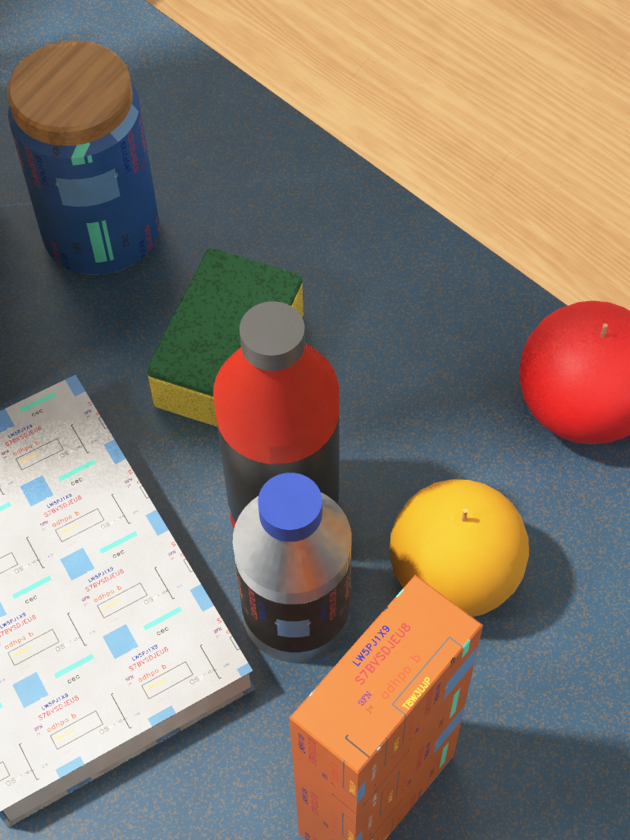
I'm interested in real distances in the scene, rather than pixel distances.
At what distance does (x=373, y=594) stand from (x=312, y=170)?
0.302m

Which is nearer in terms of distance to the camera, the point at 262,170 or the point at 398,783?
the point at 398,783

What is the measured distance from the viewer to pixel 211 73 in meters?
0.996

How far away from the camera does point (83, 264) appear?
2.938 feet

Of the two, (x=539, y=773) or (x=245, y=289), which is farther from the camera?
(x=245, y=289)

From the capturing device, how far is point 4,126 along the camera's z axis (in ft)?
3.195

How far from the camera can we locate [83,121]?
0.797 meters

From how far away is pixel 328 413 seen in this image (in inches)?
27.84

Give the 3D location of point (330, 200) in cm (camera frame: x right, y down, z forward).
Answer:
(1.0, -14.1, 93.9)

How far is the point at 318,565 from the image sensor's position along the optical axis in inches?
27.44

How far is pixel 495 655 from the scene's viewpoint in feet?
2.559

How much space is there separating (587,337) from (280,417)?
0.198 meters

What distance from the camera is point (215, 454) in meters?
0.845

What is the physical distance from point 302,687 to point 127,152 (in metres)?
0.316

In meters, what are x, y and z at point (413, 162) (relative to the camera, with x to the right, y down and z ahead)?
(0.143, -0.372, 2.110)

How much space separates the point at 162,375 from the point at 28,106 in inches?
6.51
